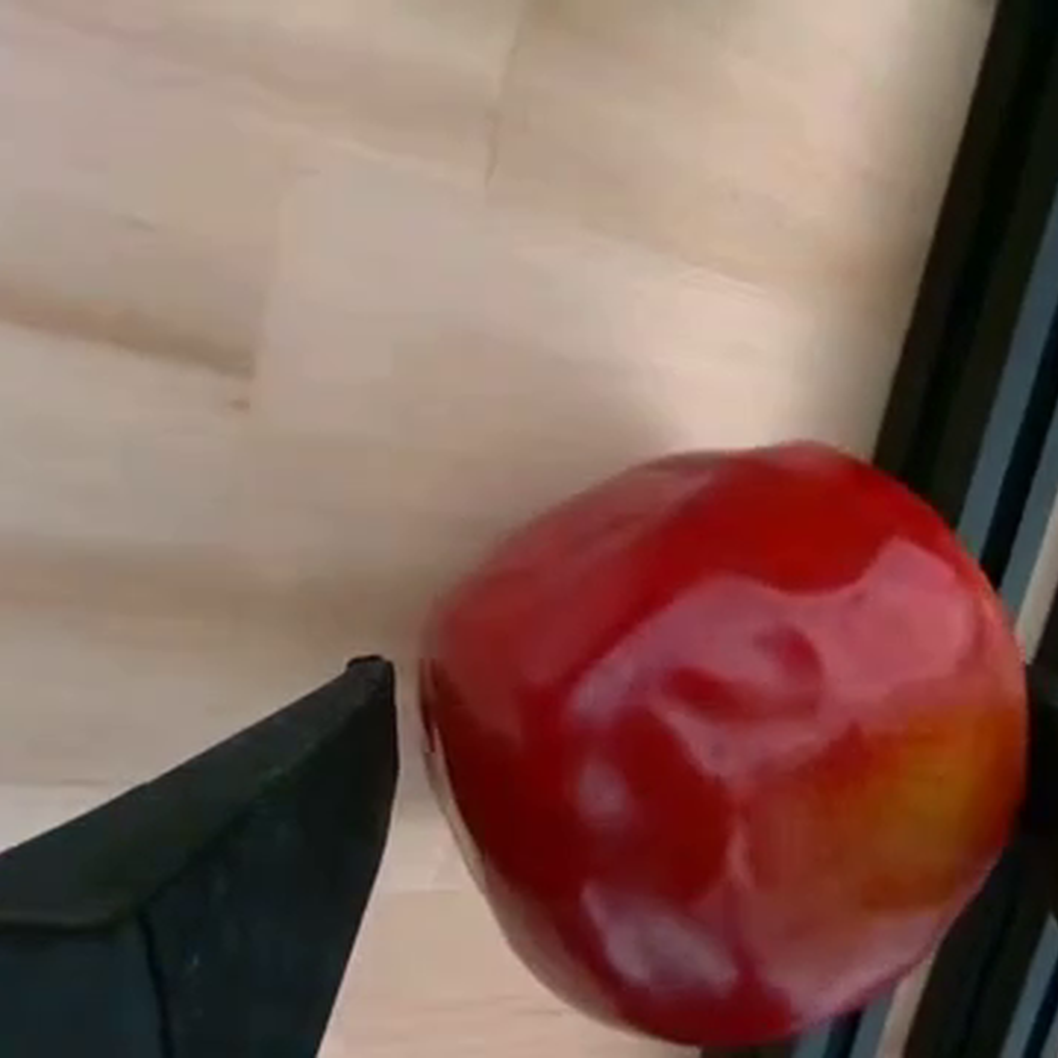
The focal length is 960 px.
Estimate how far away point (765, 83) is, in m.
0.122
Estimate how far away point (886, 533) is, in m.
0.089
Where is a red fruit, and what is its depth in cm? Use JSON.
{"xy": [727, 674], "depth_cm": 8.2}
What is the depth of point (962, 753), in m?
0.086
